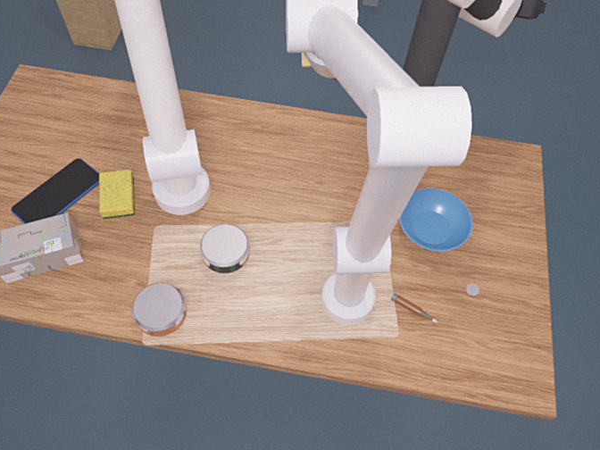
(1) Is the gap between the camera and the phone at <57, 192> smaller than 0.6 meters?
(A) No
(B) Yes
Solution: A
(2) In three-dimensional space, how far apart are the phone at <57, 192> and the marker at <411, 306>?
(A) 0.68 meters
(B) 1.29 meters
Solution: A
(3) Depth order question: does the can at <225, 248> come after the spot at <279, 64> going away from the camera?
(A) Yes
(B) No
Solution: B
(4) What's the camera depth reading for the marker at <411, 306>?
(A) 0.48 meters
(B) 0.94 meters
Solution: B
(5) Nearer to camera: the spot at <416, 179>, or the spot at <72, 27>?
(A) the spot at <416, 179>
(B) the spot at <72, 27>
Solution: A
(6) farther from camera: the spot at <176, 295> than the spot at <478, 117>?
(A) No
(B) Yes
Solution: A
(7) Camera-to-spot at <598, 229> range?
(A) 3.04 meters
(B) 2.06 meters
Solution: B
